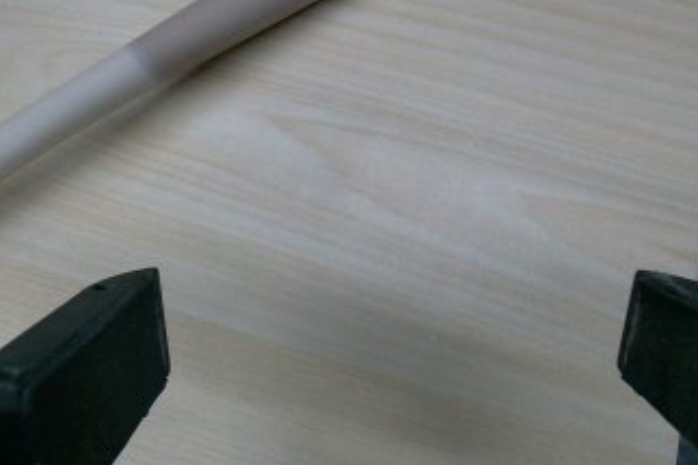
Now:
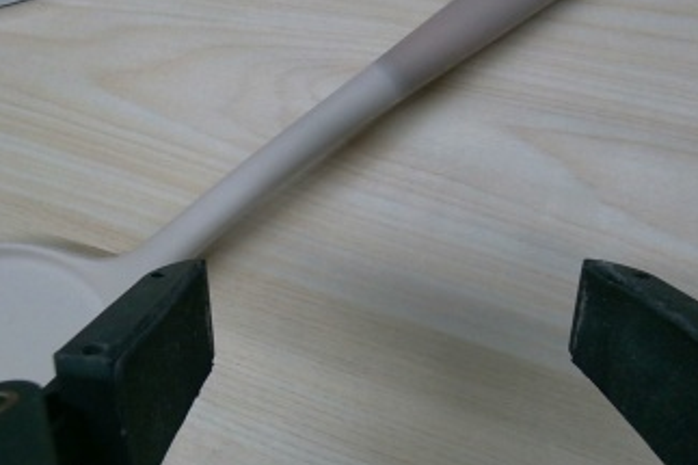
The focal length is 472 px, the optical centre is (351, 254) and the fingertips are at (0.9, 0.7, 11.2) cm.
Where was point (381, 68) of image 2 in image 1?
[133, 50]
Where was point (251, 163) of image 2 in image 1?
out of view
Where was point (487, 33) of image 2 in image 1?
[246, 25]
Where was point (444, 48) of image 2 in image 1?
[200, 36]
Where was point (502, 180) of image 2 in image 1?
[261, 167]
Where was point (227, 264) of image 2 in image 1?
out of view
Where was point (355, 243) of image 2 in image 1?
[112, 228]
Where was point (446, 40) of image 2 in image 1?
[202, 28]
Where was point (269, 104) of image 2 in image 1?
[32, 85]
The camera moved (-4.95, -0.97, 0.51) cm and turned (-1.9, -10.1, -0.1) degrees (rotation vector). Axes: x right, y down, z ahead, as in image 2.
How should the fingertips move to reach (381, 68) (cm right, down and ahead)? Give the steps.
Match in image 1: (133, 50)
Lens distortion: small
With the camera's turn undone = (133, 50) rotated by (1.9, 10.1, 0.1) degrees = (225, 44)
Shift in x = 225 - 381 = -156 px
Pixels from centre = 225 - 351 = -126 px
Depth = (focal length * move right - pixels from centre * move ahead) / shift = (472 * (-4.95) - (-126) * 0.51) / (-156) = (-2336.4 - (-64.26)) / (-156) = -2272.14 / (-156) = 14.6 cm
Right of the camera = (x - centre x) * depth / focal length = (381 - 351) * 14.6 / 472 = 0.9 cm
Down from the camera = (y - centre y) * depth / focal length = (68 - 254) * 14.6 / 472 = -5.8 cm
From the fingertips = (right, down, depth) - fingertips = (0.9, -5.8, 14.6) - (0.9, 0.7, 11.2) = (0.0, -6.5, 3.4) cm
Between the fingers? no
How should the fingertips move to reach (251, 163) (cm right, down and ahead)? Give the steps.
Match in image 1: out of view, so can't triangulate
Depth by eye: about 15.3 cm
Right of the camera = (x - centre x) * depth / focal length = (251 - 351) * 15.3 / 472 = -3.2 cm
Down from the camera = (y - centre y) * depth / focal length = (163 - 254) * 15.3 / 472 = -2.9 cm
From the fingertips = (right, down, depth) - fingertips = (-3.2, -2.9, 15.3) - (0.9, 0.7, 11.2) = (-4.1, -3.6, 4.1) cm
Between the fingers? no
